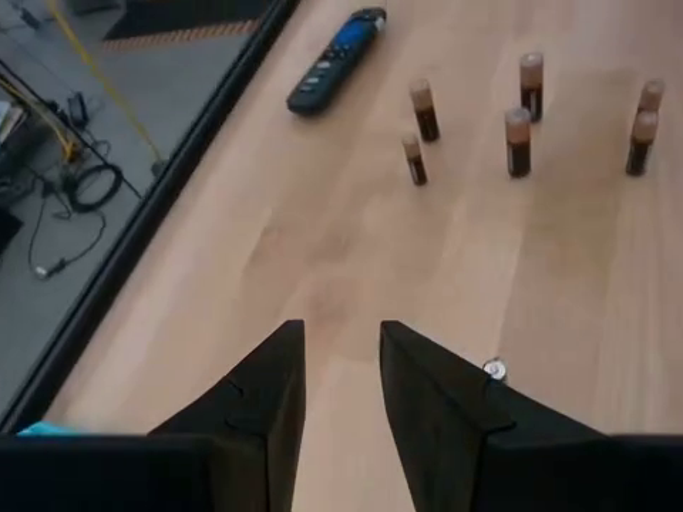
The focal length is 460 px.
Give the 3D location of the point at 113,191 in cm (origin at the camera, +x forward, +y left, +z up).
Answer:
(195.3, 100.3, 28.5)

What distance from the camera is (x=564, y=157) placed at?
31.0cm

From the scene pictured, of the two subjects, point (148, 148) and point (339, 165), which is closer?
point (339, 165)

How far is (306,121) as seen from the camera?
0.419 m

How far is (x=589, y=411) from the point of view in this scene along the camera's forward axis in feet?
0.741

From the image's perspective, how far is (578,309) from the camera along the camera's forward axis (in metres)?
0.254

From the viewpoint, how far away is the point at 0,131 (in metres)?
2.263

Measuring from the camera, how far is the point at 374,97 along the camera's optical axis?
40.5 cm

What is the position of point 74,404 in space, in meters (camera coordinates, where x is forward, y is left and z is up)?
(0.327, 0.199, -0.111)

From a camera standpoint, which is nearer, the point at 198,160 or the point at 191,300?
the point at 191,300

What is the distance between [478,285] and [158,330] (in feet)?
0.760

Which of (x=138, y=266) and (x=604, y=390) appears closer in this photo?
(x=604, y=390)

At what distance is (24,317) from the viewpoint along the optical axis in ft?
5.561

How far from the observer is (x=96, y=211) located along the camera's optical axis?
6.300ft

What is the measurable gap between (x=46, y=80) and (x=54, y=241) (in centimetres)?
159.3

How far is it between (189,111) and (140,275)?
74.08 inches

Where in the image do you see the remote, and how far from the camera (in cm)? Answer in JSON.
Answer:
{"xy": [335, 41], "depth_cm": 43.6}

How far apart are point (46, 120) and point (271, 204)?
8.692ft
